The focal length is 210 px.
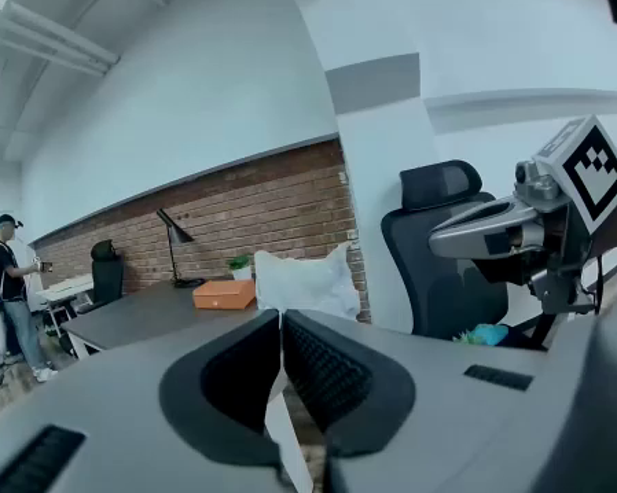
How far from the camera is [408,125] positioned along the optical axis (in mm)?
800

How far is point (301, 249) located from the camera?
1212mm

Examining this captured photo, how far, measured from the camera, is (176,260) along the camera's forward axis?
138.9 cm

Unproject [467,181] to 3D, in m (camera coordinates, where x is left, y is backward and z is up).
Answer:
(-0.666, -0.726, 0.238)

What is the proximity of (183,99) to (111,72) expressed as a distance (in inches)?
46.54

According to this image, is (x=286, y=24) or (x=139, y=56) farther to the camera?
(x=139, y=56)

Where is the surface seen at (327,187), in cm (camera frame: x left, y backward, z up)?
(-11.0, -111.0, 32.4)

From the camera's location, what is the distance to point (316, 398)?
8.5cm

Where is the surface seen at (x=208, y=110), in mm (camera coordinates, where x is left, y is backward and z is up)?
(588, -959, 790)

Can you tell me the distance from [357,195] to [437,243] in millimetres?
761

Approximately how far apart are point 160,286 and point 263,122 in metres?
1.323

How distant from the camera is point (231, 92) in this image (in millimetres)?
917

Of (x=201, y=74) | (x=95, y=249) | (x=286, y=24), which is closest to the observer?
(x=286, y=24)

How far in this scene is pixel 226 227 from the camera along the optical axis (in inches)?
49.55

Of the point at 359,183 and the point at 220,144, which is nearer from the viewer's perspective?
the point at 359,183

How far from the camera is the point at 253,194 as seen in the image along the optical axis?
1.181 m

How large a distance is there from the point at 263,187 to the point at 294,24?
1021 millimetres

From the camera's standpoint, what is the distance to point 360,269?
1.187 meters

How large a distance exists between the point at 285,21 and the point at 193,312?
65.35 inches

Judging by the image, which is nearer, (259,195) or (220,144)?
(220,144)

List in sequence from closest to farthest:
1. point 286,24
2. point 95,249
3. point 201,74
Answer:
point 286,24
point 201,74
point 95,249

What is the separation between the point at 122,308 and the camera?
0.917 meters

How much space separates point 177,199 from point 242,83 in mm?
913
